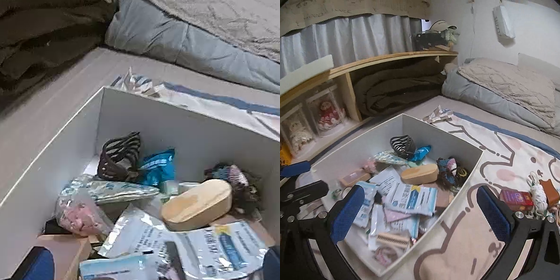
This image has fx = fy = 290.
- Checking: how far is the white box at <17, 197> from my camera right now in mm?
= 218
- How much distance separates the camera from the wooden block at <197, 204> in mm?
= 304
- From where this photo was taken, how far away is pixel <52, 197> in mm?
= 304
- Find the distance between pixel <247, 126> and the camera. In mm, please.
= 572
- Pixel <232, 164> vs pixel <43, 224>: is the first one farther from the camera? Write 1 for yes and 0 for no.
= 1
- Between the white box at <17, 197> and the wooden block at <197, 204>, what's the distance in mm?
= 185
